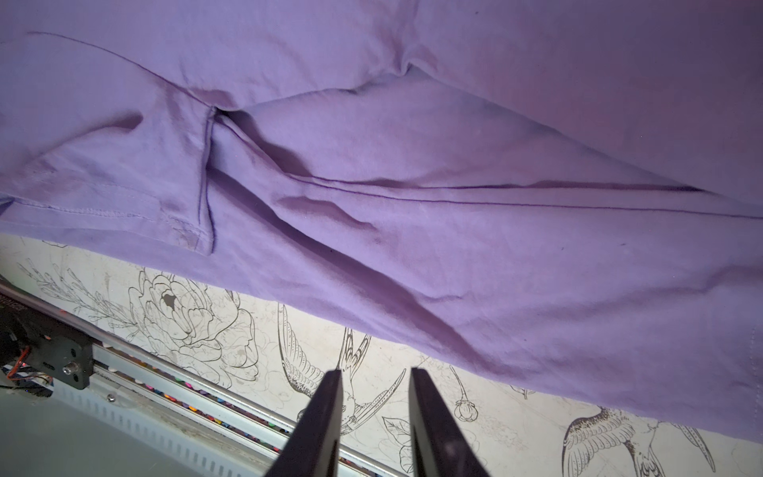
Prompt: how far r the fingers from the lavender cloth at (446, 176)
Measure in cm. Answer in a sentence.
Response: Right now, the lavender cloth is 12.3cm from the gripper tips.

